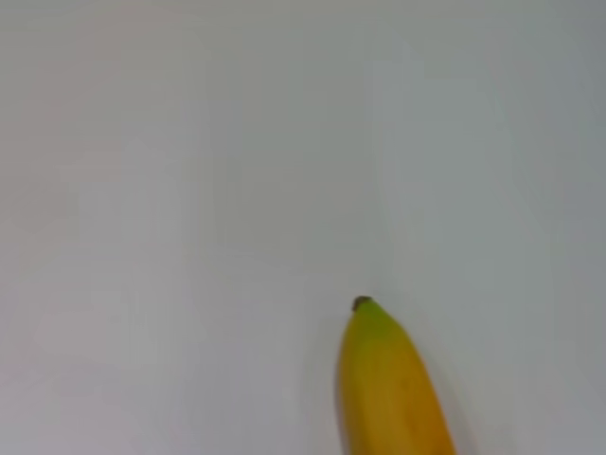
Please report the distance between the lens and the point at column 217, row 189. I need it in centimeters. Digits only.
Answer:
34.0
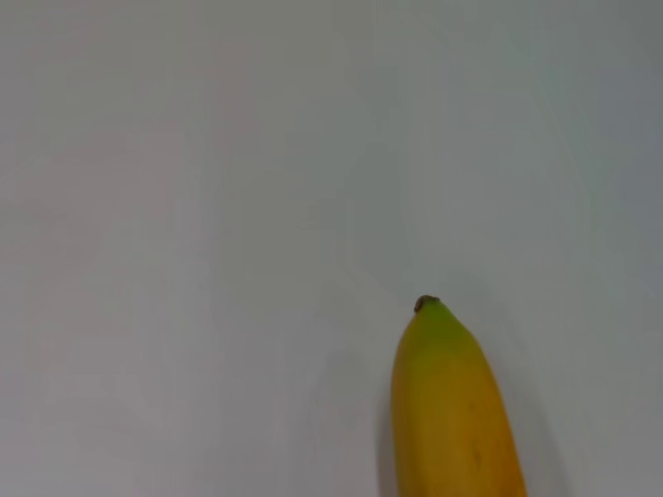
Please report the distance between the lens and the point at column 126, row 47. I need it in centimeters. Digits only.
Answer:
41.4
